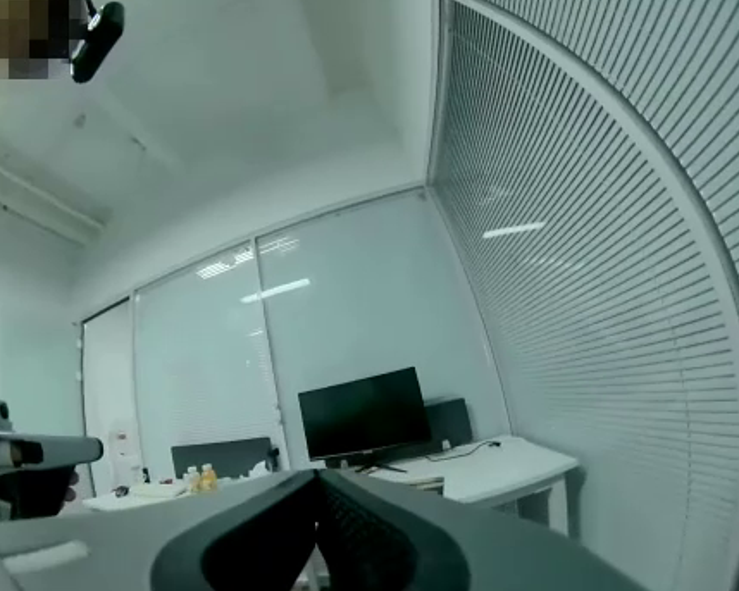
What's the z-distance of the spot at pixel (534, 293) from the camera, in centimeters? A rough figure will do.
91 centimeters
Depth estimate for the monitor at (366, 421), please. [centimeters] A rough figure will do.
111 centimeters
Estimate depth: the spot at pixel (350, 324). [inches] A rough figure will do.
57 inches
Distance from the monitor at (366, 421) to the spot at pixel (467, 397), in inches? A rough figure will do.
22 inches
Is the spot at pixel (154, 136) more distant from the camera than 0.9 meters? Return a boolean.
true
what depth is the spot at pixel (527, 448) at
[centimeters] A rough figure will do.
87 centimeters
